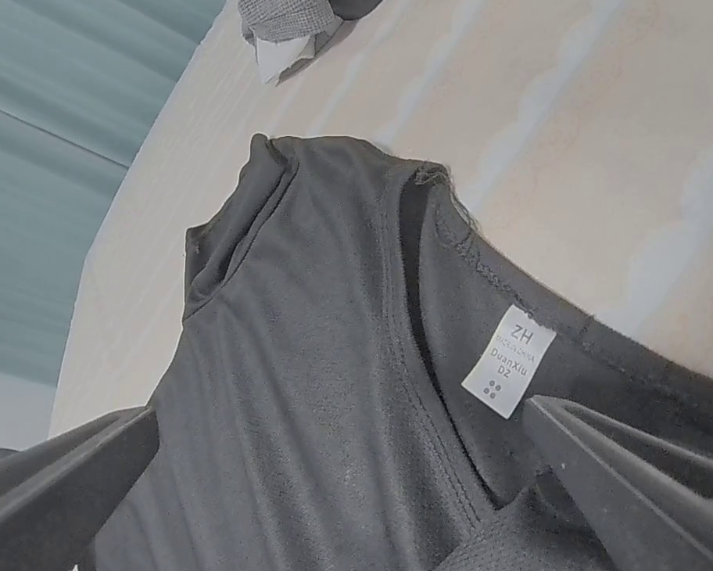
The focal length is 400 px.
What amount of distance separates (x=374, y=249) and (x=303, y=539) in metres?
0.134

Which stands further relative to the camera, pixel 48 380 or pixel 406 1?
pixel 48 380

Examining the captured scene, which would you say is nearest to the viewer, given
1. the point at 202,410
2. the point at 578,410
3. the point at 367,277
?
the point at 578,410

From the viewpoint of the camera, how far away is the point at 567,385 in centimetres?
11.4

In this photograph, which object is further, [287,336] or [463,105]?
[287,336]

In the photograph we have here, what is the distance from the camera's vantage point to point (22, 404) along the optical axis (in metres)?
1.936

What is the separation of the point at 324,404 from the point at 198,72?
0.919m

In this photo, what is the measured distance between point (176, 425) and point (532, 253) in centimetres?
28.0

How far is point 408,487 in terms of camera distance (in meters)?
0.139

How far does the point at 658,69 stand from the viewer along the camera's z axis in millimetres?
110

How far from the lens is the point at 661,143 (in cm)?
10.8

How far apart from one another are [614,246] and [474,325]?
5.4cm

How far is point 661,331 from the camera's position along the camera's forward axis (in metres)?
0.101

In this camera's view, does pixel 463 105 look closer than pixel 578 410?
No

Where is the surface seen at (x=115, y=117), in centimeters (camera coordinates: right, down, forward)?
(-93.2, -61.6, 130.4)

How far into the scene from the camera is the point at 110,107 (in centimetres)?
127.1

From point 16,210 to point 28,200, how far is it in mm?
79

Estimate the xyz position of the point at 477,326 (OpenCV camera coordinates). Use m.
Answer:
(0.043, 0.015, 0.144)

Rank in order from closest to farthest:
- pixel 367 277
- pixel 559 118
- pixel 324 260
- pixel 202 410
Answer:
pixel 559 118 → pixel 367 277 → pixel 324 260 → pixel 202 410

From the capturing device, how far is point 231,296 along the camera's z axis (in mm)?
282

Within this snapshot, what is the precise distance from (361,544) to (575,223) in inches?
5.51

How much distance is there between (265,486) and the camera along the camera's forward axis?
194 mm

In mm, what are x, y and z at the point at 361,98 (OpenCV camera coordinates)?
(4, -119, 243)
